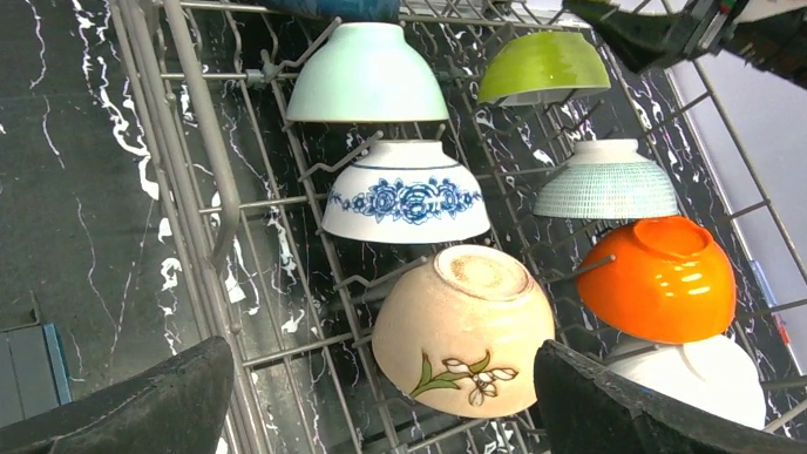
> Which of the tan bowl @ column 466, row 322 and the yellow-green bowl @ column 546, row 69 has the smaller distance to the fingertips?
tan bowl
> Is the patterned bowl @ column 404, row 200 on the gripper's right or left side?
right
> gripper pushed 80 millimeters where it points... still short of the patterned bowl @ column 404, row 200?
yes
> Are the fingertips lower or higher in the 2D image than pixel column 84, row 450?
higher
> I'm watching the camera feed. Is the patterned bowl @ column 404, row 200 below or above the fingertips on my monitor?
above
